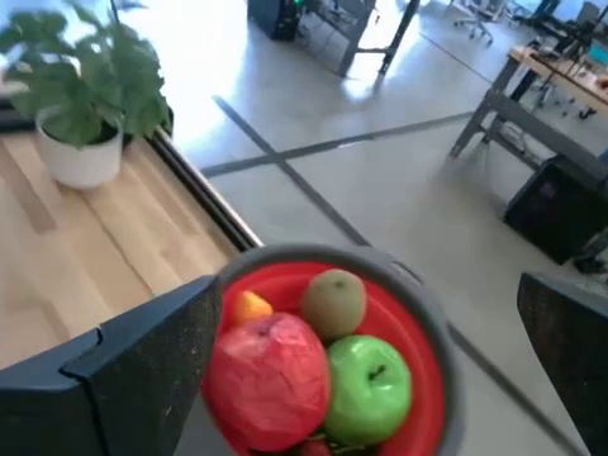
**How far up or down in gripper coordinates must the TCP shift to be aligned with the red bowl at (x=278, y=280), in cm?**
10.7 down

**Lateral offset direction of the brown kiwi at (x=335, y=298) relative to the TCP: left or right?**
left

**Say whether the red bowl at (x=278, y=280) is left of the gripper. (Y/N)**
Y.

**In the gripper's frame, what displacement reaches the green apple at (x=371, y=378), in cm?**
0.9 to the right / 14.7 down / 13.8 forward

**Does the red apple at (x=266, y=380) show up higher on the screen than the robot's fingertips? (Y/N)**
N.

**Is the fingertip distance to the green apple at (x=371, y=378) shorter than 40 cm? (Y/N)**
Y.

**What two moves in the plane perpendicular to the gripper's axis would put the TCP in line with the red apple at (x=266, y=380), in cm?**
5.3 to the left / 10.5 down

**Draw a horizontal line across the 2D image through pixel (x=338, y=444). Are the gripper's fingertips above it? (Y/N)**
Y.

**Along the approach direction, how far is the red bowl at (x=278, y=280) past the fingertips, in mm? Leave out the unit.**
207

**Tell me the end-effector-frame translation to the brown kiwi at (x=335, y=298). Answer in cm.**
1.7 to the left / 10.4 down / 17.3 forward

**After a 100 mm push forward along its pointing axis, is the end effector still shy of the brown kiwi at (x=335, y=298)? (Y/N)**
Y.

